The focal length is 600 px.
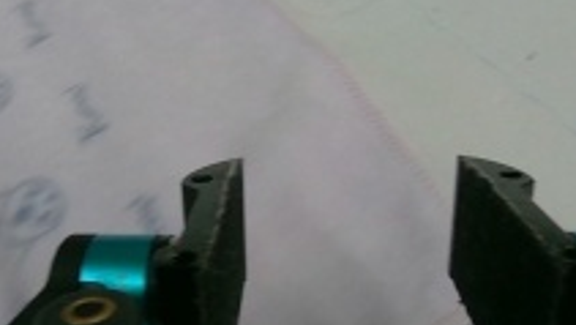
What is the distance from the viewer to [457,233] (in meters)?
0.110

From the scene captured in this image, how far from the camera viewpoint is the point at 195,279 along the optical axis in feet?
0.236

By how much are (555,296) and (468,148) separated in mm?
108

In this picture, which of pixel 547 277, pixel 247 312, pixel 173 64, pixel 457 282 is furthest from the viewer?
pixel 173 64

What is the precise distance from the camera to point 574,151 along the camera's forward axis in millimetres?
172

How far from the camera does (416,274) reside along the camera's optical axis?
157mm

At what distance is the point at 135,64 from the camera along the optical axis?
213mm

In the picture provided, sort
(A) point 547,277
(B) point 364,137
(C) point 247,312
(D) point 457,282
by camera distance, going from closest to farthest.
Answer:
(A) point 547,277, (D) point 457,282, (C) point 247,312, (B) point 364,137

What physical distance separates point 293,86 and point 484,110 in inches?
2.41

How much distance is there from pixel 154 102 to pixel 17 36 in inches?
2.79

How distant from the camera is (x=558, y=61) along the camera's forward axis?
0.190 m

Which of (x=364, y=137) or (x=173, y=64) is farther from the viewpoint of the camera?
(x=173, y=64)

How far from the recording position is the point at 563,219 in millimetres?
160

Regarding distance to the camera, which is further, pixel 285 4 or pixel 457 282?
pixel 285 4

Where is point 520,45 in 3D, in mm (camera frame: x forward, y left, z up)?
(196, -76, 38)

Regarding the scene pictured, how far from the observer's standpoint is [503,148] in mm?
175

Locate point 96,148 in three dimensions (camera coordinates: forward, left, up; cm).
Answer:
(19.4, 6.2, 0.4)

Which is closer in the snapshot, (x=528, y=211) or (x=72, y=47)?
(x=528, y=211)

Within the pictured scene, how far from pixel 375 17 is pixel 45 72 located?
0.396ft

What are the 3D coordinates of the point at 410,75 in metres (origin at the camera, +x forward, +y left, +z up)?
(0.195, -0.040, 0.028)

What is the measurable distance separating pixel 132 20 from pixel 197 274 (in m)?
0.175

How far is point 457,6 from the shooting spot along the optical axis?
0.685 feet
